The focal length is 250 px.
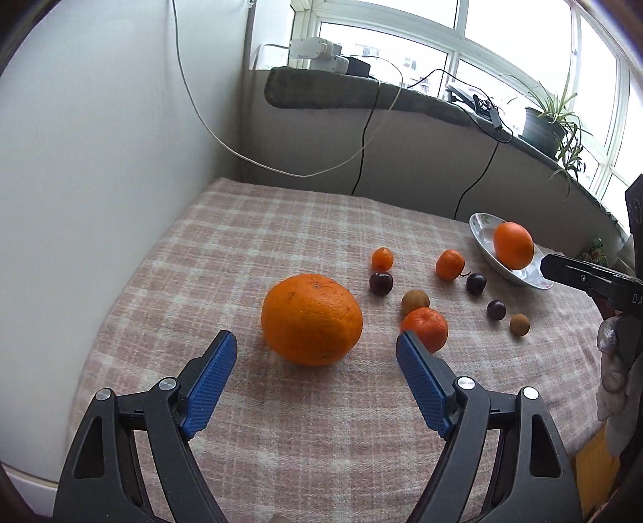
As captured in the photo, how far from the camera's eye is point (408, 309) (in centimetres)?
21.3

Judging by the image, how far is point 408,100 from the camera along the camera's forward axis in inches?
14.45

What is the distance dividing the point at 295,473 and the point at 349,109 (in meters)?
0.517

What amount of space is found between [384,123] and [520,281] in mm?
362

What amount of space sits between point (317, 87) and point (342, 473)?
53.7 cm

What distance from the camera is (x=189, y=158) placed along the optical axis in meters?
0.288

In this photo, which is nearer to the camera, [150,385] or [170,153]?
[150,385]

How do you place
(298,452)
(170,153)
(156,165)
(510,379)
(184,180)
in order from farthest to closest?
1. (184,180)
2. (170,153)
3. (156,165)
4. (510,379)
5. (298,452)

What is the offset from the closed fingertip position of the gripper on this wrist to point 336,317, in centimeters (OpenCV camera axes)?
(1.2, -0.4, 2.0)

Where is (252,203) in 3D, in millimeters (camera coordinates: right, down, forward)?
(-92, -91, 334)

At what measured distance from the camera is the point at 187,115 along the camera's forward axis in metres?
0.246

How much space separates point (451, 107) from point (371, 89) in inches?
6.59

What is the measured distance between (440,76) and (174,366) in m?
1.436

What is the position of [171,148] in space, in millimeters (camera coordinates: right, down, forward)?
(-177, -145, 237)

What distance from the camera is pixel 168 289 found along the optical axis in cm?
20.8

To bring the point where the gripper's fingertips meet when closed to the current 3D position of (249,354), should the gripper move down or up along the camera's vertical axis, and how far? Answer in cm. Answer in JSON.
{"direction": "down", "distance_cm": 3.1}

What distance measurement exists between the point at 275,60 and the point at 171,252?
48.3 cm

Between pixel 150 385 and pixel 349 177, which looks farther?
pixel 349 177

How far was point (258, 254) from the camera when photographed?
26.2cm

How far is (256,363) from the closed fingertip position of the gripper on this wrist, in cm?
7.2

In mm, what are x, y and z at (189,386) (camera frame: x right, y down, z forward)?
(-43, 40, 69)

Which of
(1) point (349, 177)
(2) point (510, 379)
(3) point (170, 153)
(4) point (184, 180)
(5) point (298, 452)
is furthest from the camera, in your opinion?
(1) point (349, 177)

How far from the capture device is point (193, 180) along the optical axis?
1.029ft

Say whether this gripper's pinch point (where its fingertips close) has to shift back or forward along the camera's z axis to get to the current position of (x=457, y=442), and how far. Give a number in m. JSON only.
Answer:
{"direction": "back", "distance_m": 0.086}

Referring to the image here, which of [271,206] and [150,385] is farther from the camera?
[271,206]

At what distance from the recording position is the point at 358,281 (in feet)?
0.827

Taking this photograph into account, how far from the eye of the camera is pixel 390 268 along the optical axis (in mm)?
272
